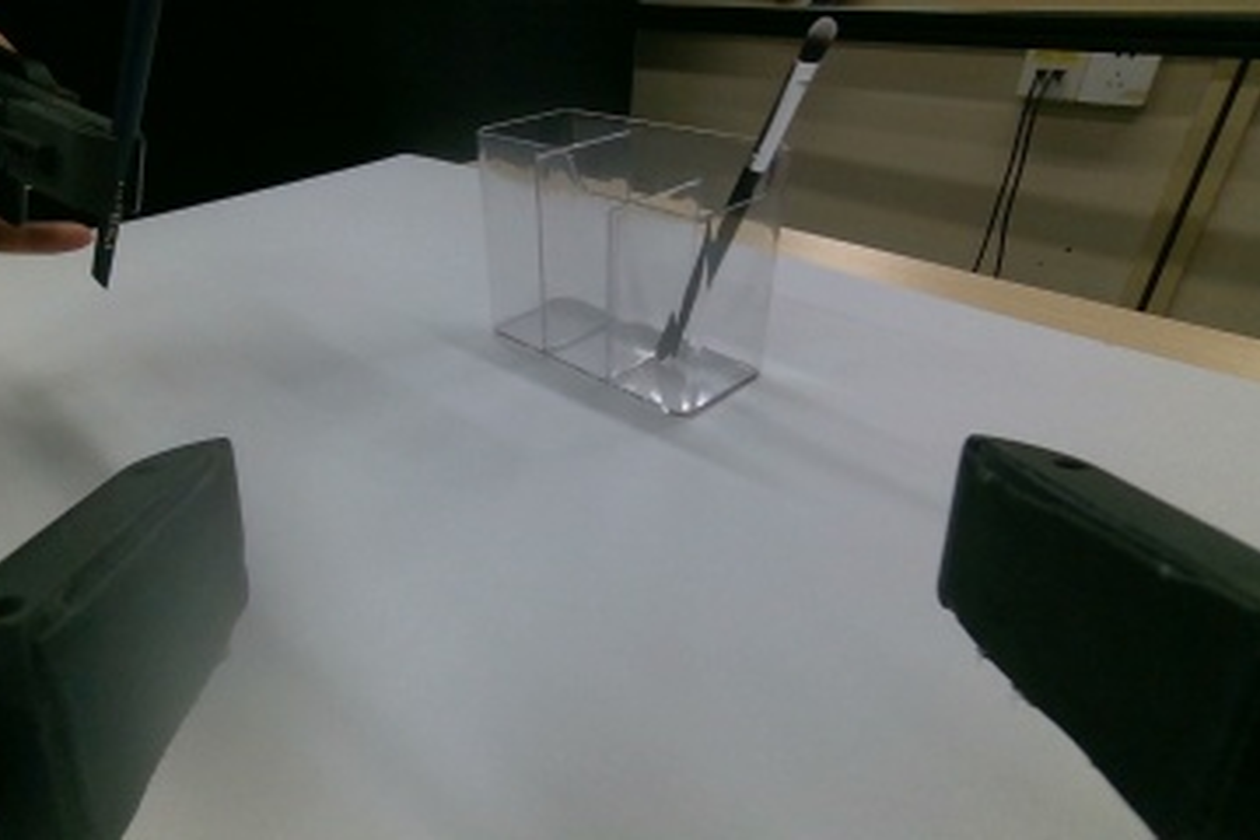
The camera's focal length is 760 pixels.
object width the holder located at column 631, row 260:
13cm
